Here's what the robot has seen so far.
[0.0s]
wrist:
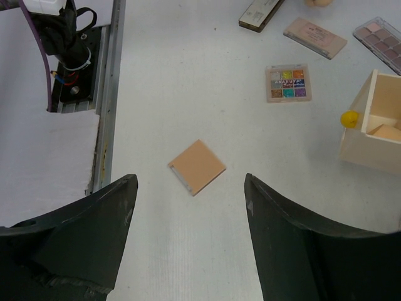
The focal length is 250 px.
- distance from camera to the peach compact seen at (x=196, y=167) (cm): 39.4
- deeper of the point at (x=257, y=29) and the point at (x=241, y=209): point at (x=257, y=29)
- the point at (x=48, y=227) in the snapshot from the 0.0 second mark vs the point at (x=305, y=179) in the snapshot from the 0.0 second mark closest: point at (x=48, y=227) in the snapshot from the 0.0 second mark
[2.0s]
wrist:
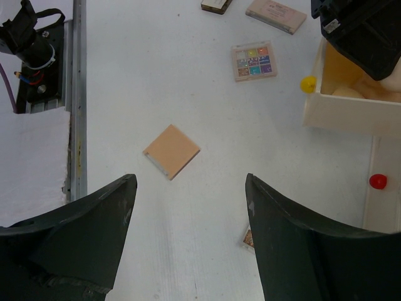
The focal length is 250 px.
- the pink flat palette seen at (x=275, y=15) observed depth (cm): 45.1
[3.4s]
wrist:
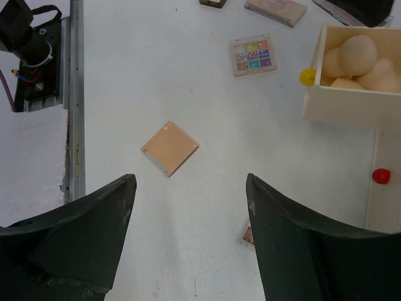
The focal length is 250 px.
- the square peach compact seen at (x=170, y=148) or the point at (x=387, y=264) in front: point at (x=387, y=264)
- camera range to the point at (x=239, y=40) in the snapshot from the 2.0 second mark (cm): 45.7
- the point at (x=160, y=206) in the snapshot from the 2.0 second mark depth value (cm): 37.5
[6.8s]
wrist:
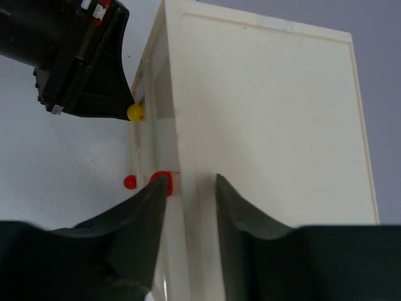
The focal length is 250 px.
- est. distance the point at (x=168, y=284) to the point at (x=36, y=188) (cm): 22.9
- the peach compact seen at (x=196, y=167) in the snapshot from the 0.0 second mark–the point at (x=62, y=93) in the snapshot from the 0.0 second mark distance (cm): 33.6
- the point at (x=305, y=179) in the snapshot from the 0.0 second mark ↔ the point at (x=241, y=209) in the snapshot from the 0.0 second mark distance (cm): 10.5
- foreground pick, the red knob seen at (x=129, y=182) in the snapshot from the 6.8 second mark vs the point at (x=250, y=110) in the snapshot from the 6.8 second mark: point at (x=250, y=110) in the snapshot from the 6.8 second mark
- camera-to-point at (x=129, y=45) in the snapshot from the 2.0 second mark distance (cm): 49.9
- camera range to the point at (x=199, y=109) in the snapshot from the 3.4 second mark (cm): 41.1
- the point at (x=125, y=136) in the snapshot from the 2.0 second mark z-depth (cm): 42.6
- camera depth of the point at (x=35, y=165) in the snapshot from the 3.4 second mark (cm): 43.1
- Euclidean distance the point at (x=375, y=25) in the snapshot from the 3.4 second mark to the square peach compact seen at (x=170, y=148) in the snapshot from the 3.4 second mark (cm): 38.6
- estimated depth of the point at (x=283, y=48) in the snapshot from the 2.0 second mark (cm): 43.6
